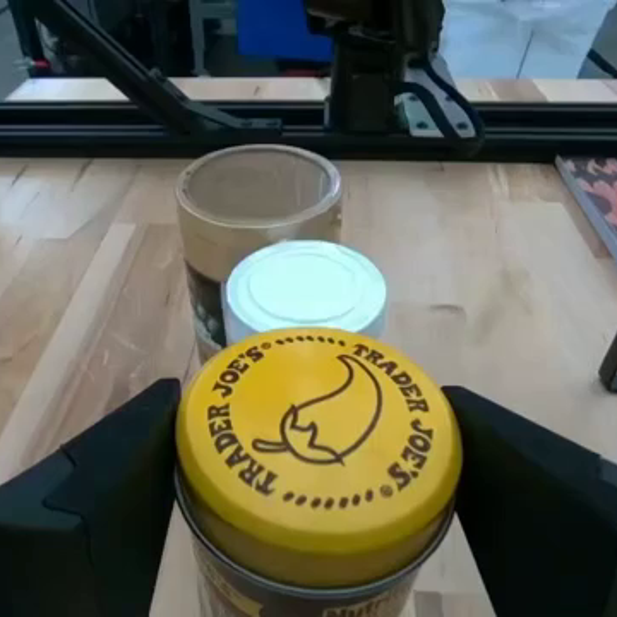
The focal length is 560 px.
Could you tell me whether the yellow-lidded jar would fit into a gap 4.2 in wide? Yes
